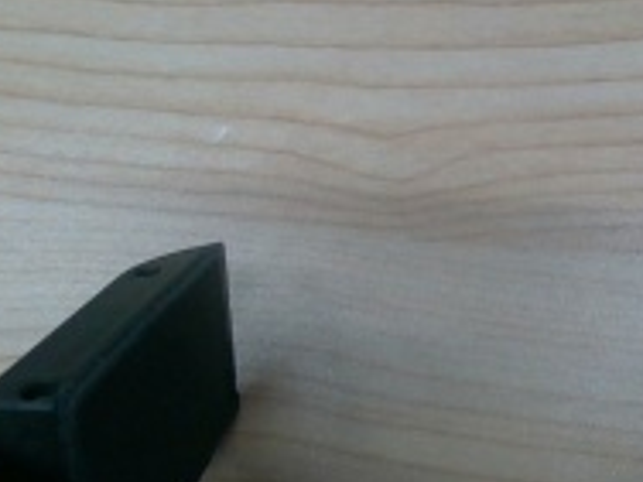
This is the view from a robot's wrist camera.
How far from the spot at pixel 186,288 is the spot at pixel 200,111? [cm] About 5.6 cm.
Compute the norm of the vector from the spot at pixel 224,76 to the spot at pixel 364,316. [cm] About 5.2 cm.
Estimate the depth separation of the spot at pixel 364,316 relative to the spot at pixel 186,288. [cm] About 2.6 cm.
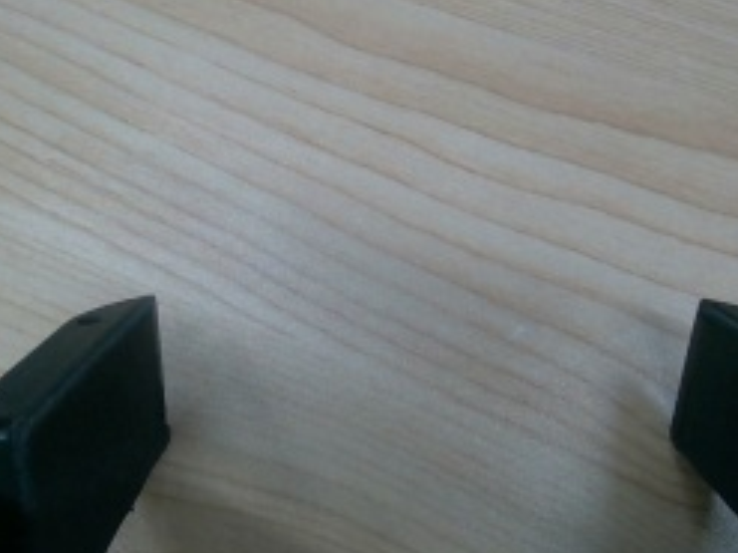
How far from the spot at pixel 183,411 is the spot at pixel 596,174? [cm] About 8.8 cm.
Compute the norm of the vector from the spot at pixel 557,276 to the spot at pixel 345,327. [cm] About 3.9 cm.
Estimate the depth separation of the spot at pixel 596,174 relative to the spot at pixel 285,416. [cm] About 2.5 cm.
